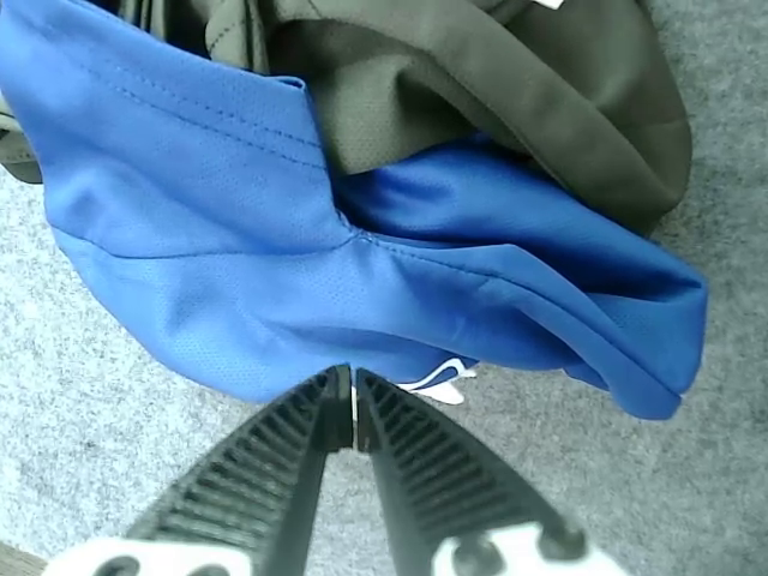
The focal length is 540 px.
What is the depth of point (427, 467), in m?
0.10
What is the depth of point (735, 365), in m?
0.23
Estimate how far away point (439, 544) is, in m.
0.08
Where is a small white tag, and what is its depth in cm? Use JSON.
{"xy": [437, 383], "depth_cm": 18.6}
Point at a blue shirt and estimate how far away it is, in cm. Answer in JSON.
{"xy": [240, 240], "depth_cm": 16.3}
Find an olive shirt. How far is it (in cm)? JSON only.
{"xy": [503, 85], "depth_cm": 14.6}
